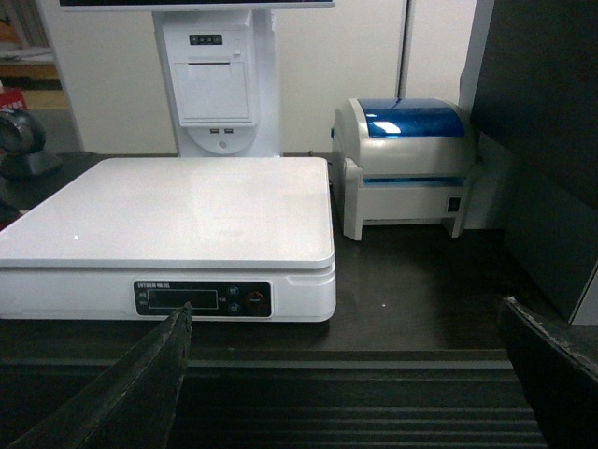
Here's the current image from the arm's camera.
Input: Before grasping the blue-topped printer at (411, 158), does the gripper need to go left? Reply YES or NO.
Output: NO
Input: Would moving the gripper 300 millimeters in its pointing direction leave it still before the blue-topped printer at (411, 158)? Reply YES or NO.
Output: YES
